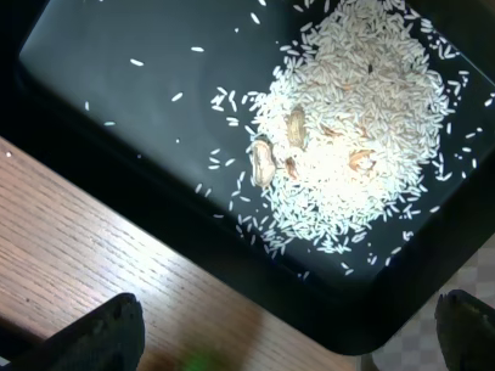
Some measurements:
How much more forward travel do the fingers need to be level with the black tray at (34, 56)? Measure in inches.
about 5.9 in
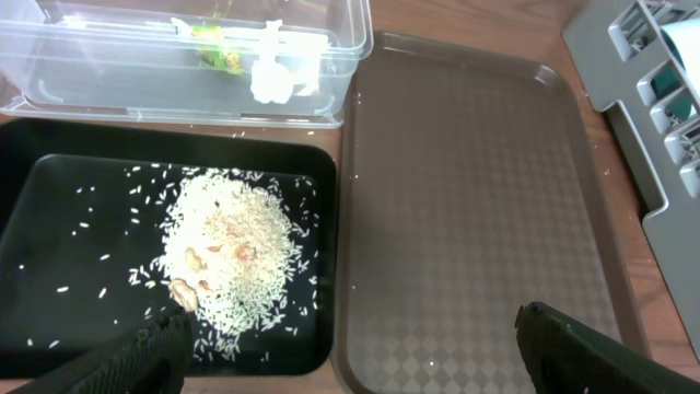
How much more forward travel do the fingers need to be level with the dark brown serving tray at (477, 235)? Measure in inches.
about 9.3 in
